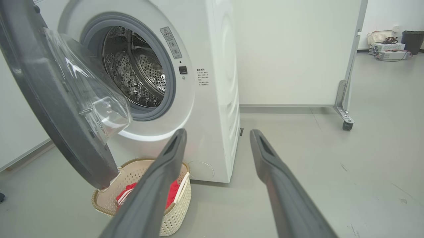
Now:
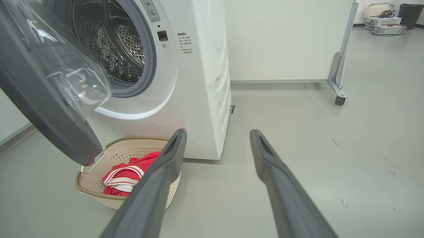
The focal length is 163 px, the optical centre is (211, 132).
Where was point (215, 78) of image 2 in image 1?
[226, 105]
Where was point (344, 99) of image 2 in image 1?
[351, 124]
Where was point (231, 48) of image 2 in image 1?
[241, 75]
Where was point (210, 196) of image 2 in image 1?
[220, 219]
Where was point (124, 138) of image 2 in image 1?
[139, 158]
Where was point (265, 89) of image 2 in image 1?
[272, 113]
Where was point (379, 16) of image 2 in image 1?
[382, 42]
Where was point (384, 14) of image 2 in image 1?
[388, 40]
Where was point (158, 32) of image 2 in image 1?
[179, 67]
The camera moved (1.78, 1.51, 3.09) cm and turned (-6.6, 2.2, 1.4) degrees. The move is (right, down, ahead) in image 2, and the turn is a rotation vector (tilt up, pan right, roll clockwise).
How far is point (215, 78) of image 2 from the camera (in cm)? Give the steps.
Same point in image 1: (226, 105)
Lens distortion: small
With the camera's turn undone = (226, 105) rotated by (6.6, -2.2, -1.4) degrees = (219, 85)
Parallax in y = 85 - 78 = 7 px, too small to triangulate
Depth ≈ 51.0 cm
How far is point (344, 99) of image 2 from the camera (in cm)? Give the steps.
Same point in image 1: (351, 124)
Lens distortion: small
With the camera's turn undone = (351, 124) rotated by (6.6, -2.2, -1.4) degrees = (342, 102)
Parallax in y = 102 - 99 = 3 px, too small to triangulate
Depth ≈ 81.0 cm
